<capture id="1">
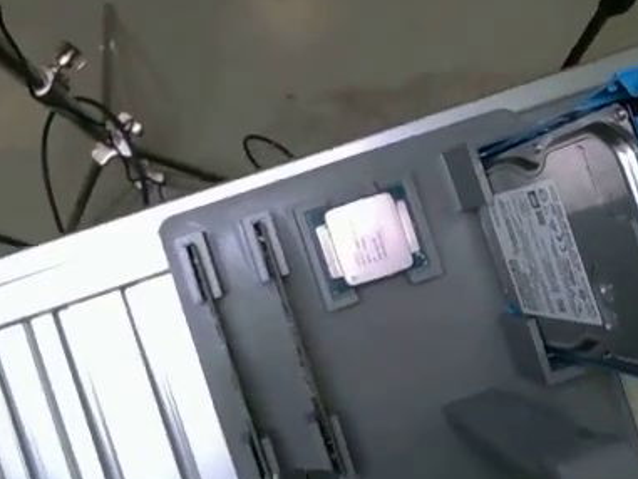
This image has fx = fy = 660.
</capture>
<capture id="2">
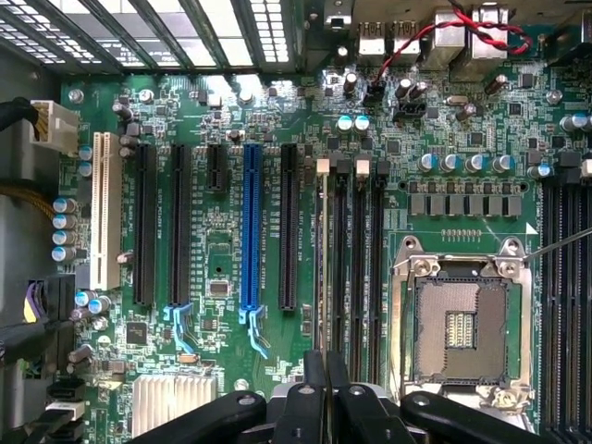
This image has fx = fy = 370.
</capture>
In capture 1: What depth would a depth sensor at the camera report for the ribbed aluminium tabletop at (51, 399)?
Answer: 35.2 centimetres
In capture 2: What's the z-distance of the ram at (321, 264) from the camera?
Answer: 20.4 centimetres
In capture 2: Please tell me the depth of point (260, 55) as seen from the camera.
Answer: 18.8 centimetres
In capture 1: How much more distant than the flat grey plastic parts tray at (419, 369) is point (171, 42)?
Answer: 86.8 centimetres
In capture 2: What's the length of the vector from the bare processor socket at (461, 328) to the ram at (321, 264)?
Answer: 8.5 centimetres
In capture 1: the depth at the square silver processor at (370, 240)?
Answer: 34.8 centimetres
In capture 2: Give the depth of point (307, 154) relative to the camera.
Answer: 20.7 centimetres
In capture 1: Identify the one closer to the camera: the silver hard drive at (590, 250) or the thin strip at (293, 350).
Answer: The silver hard drive
